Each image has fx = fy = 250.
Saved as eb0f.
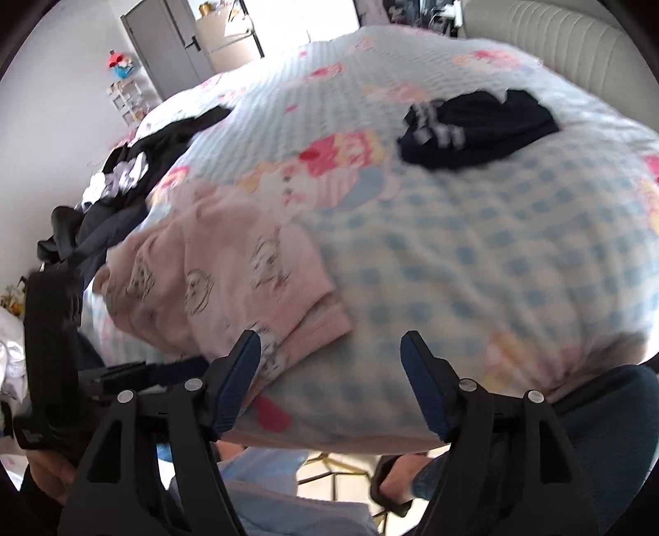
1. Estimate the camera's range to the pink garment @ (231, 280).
7.5in
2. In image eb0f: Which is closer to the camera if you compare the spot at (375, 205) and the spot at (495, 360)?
the spot at (495, 360)
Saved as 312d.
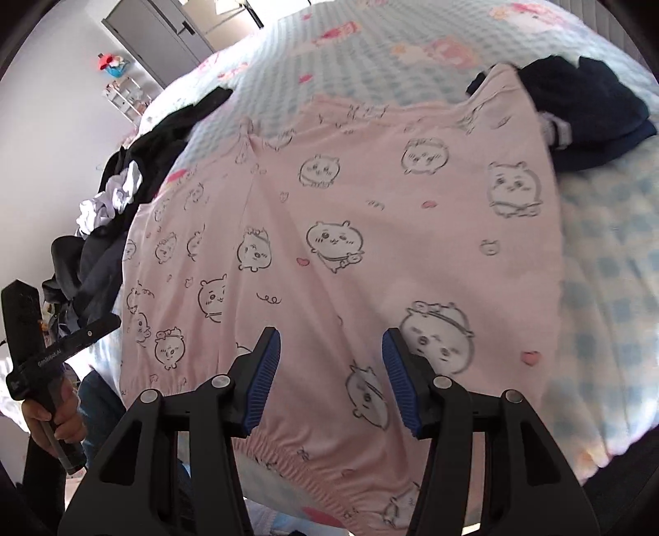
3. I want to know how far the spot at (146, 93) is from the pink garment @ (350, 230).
121.9in
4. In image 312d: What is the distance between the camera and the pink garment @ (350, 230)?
7.4in
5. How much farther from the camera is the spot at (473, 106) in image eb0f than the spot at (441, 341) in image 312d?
4.6in
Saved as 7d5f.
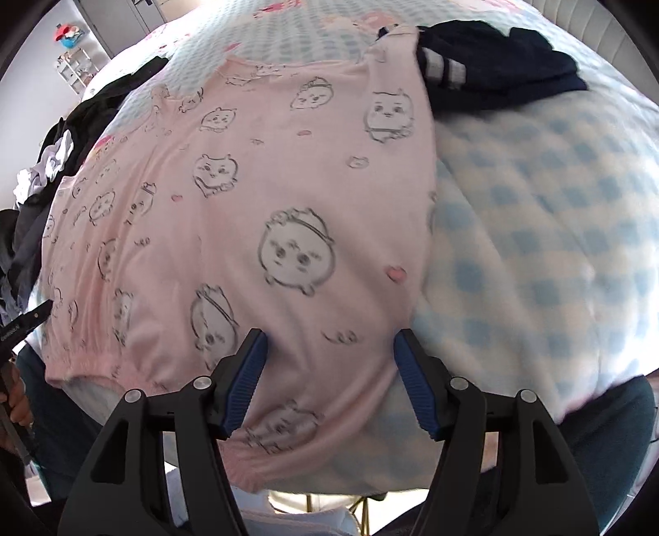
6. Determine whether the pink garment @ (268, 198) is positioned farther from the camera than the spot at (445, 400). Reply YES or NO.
YES
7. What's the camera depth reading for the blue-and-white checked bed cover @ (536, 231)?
4.0in
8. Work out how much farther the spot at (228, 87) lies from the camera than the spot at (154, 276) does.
3.6in
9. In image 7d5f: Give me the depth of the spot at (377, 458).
3.7in
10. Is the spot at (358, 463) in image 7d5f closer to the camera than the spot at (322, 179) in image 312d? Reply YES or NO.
YES
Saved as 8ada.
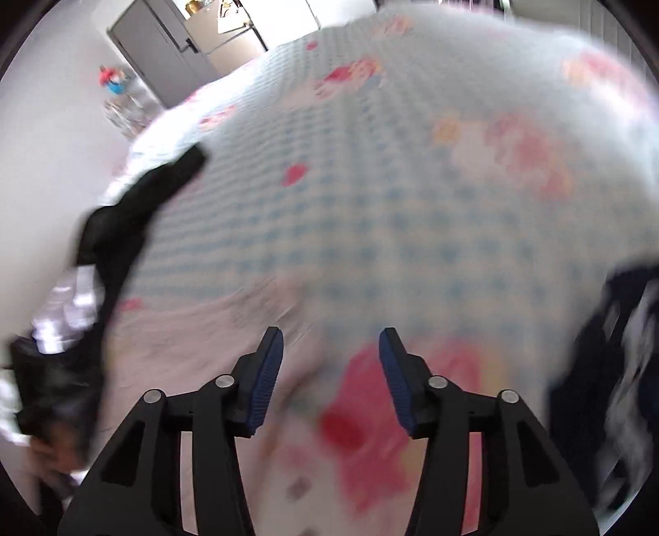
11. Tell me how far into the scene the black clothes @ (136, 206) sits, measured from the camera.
14.7in
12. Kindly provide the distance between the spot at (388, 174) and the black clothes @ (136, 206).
17.7in
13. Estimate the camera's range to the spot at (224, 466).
1.7in
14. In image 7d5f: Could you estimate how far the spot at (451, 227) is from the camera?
4.4in
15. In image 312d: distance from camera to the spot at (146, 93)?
66.5in
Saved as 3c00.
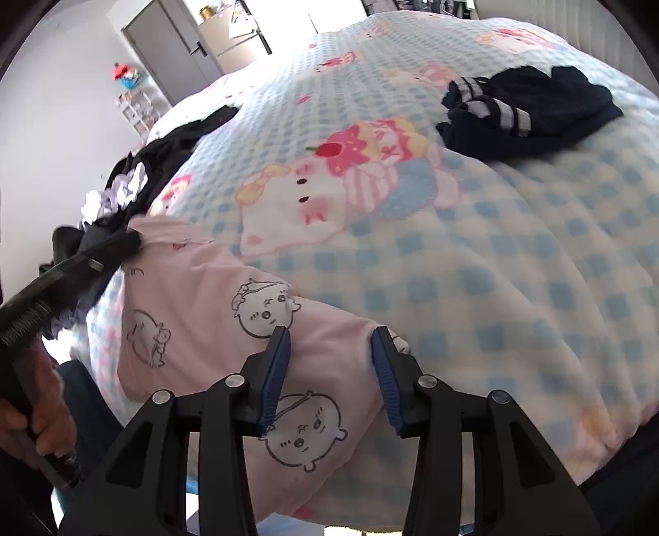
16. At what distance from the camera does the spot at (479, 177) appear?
5.8in
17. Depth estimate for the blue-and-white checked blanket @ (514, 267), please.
4.2in
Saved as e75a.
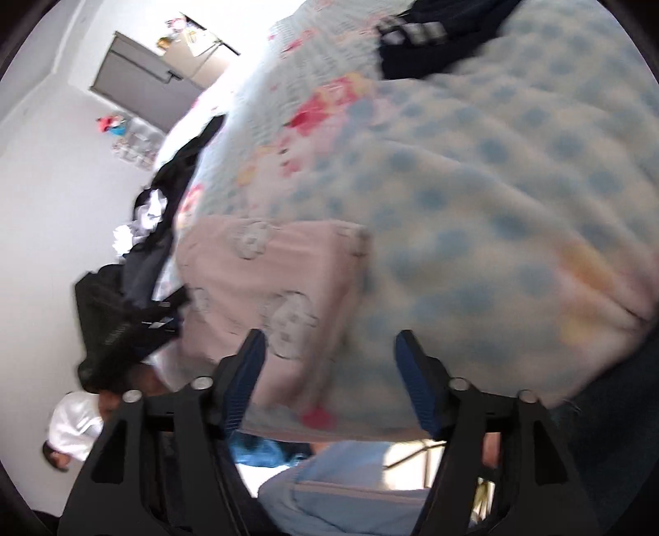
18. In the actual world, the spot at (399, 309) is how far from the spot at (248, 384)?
3.1in
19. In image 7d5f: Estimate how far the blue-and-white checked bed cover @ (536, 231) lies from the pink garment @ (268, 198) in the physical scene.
6.0in
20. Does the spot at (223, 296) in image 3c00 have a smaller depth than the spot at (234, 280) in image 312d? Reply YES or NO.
YES
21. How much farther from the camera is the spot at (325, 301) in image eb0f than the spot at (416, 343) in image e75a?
3.2in
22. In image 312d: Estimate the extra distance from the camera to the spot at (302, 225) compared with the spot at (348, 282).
1.7in
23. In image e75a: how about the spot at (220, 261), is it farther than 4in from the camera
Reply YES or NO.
YES
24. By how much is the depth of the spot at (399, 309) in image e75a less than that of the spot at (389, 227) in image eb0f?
3.0in
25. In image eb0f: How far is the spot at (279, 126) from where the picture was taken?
16.9in
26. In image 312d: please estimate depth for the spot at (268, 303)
7.3in
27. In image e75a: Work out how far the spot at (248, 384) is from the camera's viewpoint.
3.6in
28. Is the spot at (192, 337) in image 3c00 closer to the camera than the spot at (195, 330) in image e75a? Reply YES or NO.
YES
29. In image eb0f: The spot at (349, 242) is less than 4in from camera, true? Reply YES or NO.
NO
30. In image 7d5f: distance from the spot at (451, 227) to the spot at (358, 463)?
4.9in
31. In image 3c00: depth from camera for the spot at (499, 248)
4.5in
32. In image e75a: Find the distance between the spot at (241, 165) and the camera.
12.9in
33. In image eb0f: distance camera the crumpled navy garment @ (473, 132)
8.4in
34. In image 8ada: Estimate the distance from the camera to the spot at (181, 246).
12.1in
